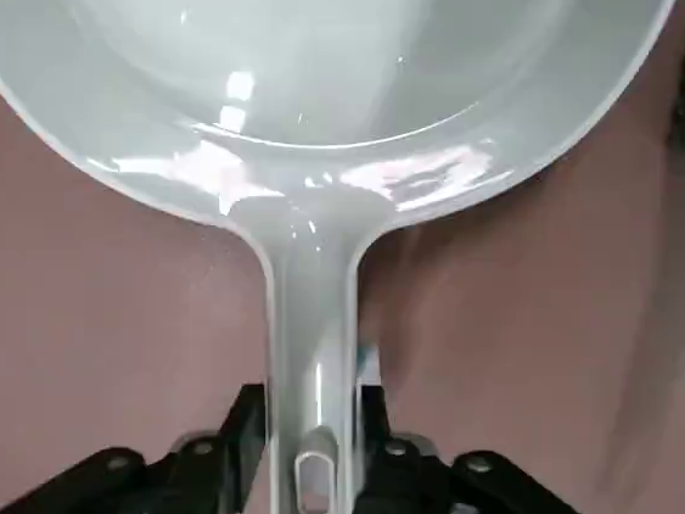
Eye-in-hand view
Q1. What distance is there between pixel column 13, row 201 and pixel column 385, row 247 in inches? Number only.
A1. 6.5

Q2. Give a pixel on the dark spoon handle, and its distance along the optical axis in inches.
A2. dark spoon handle not found

